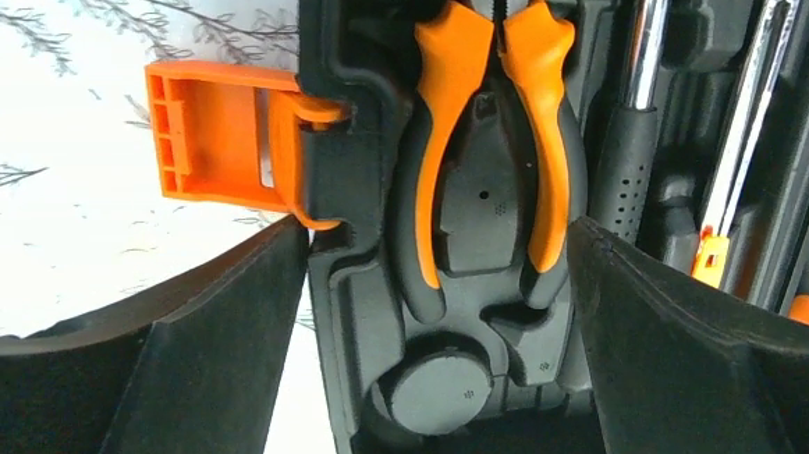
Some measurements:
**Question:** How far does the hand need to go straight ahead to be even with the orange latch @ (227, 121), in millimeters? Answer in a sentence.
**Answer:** The gripper's remaining advance to be level with the orange latch @ (227, 121) is 18 mm.

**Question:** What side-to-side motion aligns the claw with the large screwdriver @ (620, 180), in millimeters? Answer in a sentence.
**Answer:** Lining my fingers up with the large screwdriver @ (620, 180) takes a sideways move of 54 mm right.

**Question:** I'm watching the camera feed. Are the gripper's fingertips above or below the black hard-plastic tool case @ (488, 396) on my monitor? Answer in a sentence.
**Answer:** The gripper's fingertips appear above the black hard-plastic tool case @ (488, 396) in the camera image.

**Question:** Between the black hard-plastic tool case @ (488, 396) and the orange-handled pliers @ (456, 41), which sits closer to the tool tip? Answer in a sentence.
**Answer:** Of the black hard-plastic tool case @ (488, 396) and the orange-handled pliers @ (456, 41), the one the claw is nearest to is the orange-handled pliers.

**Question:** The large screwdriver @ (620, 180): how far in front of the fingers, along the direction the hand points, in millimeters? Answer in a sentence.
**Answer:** Along the tool axis, the large screwdriver @ (620, 180) sits beyond the tool tip by 16 mm.

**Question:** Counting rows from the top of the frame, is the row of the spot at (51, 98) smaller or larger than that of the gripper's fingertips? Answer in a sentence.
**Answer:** The row number is smaller for the spot at (51, 98).

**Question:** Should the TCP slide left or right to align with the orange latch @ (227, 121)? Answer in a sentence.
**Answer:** To line up with the orange latch @ (227, 121), the gripper must shift left.

